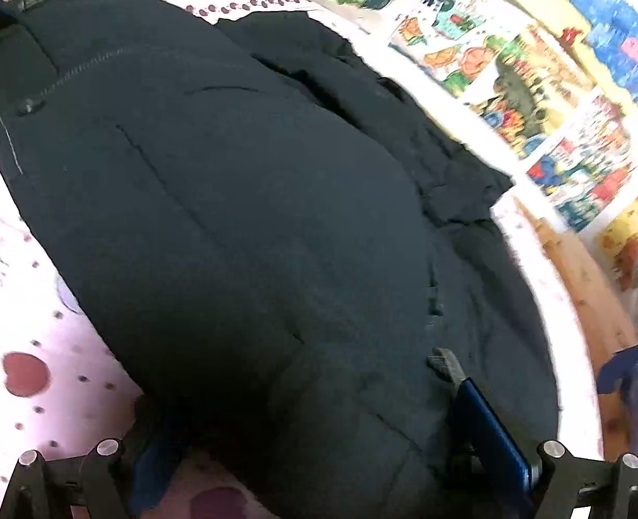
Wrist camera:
How much is the distance from the spot at pixel (420,40) to the spot at pixel (576,348)?
Options: 161.4 centimetres | 88.3 centimetres
=> 88.3 centimetres
I need to know: is the spot at pixel (573,209) over 30 centimetres from the camera?
Options: No | Yes
=> Yes
What distance separates the spot at pixel (576,348) from the camera?
Options: 28.2 centimetres | 13.1 centimetres
=> 28.2 centimetres
